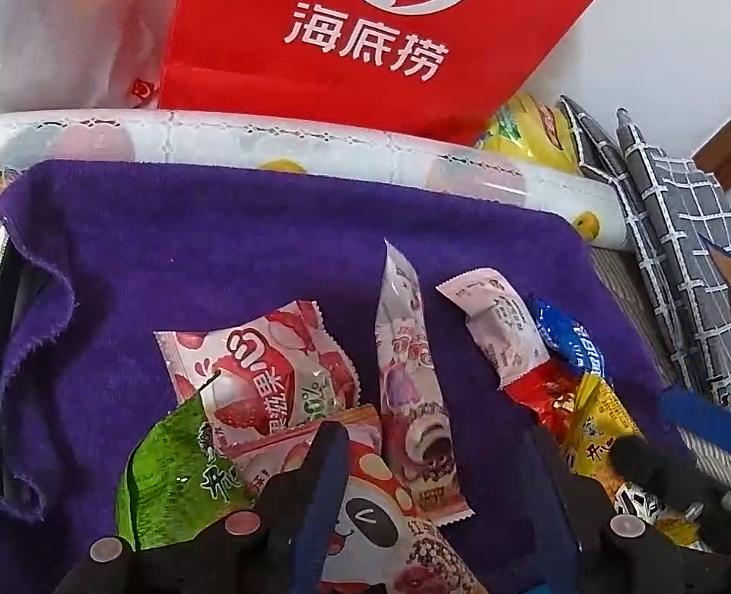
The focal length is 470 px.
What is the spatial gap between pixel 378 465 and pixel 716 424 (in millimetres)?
156

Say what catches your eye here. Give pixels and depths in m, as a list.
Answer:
- green packet [167,474]: 0.117 m
- rolled fruit-print sheet [243,137]: 0.218 m
- strawberry packet [258,370]: 0.172 m
- purple towel [243,262]: 0.221 m
- pink stick packet [414,398]: 0.184 m
- panda-print packet [394,551]: 0.111 m

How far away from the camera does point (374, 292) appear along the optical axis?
24.2 centimetres

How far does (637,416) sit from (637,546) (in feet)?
0.693

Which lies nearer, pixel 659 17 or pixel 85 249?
pixel 85 249

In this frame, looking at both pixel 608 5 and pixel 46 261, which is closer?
pixel 46 261

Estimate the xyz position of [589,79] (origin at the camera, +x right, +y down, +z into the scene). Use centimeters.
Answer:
(23.1, -23.8, 41.9)

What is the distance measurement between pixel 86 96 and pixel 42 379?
165 mm

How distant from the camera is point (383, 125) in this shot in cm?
29.0

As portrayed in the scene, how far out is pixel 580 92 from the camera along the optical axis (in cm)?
43.3

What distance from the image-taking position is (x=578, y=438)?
174 millimetres

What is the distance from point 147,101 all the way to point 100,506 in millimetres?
255

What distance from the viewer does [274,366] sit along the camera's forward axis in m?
0.175

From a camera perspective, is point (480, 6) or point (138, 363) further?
point (480, 6)

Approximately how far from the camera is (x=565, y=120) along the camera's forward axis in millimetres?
422

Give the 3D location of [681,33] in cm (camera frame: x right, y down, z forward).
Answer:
(33.1, -29.8, 36.3)

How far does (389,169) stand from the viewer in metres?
0.255

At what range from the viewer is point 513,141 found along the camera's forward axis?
1.136 ft
